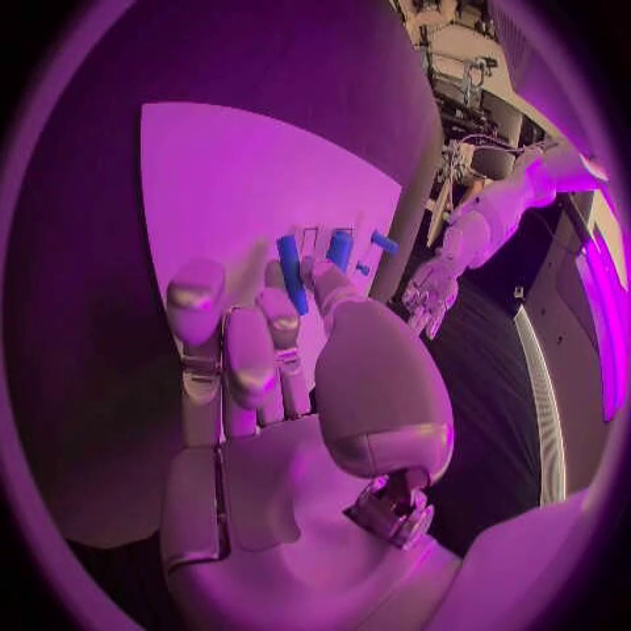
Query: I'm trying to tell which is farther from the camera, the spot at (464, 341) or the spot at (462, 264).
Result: It's the spot at (464, 341).
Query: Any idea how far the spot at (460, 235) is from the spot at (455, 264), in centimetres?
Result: Just about 4.9 centimeters.
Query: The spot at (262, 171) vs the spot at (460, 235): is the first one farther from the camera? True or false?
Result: false
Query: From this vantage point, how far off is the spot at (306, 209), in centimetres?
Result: It's 15.9 centimeters away.
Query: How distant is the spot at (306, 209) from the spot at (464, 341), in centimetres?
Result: Estimated: 162.5 centimeters.
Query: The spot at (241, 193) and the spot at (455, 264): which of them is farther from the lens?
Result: The spot at (455, 264) is the farther one.
